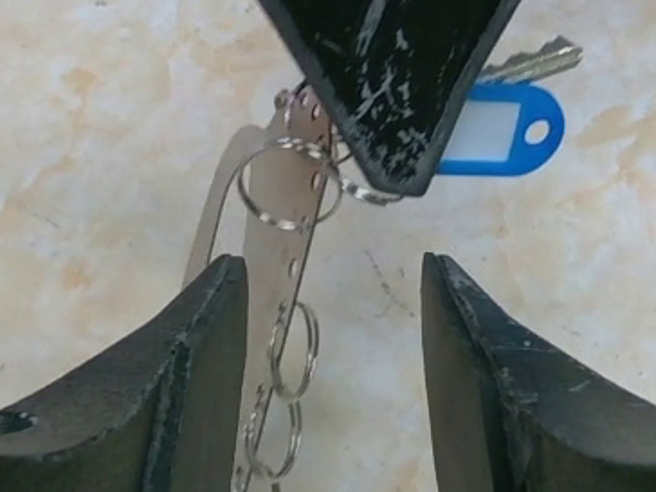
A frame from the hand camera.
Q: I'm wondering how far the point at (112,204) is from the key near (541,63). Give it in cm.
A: around 20.3 centimeters
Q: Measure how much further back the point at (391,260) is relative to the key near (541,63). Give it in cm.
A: around 11.7 centimeters
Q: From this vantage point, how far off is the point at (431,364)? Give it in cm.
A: around 13.3 centimeters
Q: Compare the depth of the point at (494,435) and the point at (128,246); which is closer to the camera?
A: the point at (494,435)
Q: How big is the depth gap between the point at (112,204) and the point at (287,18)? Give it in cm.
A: around 18.1 centimeters
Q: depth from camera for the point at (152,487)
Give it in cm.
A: around 7.5 centimeters
